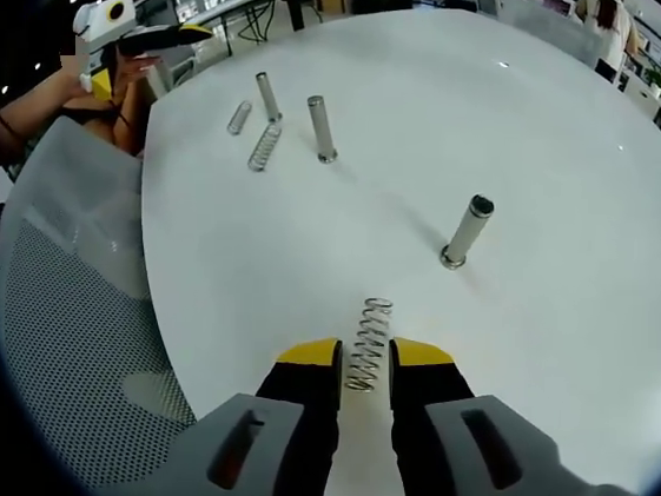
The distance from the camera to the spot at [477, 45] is 0.324m.
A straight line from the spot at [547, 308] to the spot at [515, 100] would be 0.271m long.
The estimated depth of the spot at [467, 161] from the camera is 0.177m.
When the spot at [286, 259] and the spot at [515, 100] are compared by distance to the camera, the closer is the spot at [286, 259].
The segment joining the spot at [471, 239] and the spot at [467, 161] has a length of 0.101m.
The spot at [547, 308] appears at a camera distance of 0.114m.
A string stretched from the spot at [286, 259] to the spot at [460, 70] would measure 0.356m.
